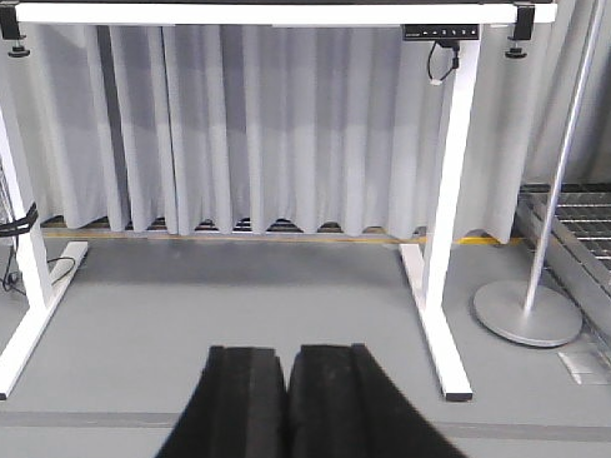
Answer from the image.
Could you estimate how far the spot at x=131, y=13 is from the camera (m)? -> approximately 1.037 m
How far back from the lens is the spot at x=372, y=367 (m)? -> approximately 0.112 m
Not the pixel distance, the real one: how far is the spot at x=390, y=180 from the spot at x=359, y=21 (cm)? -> approximately 98.2 cm
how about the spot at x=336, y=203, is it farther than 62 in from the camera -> yes
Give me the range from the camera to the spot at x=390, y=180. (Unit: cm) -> approximately 199.9 cm
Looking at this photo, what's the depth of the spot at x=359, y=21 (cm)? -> approximately 105.5 cm
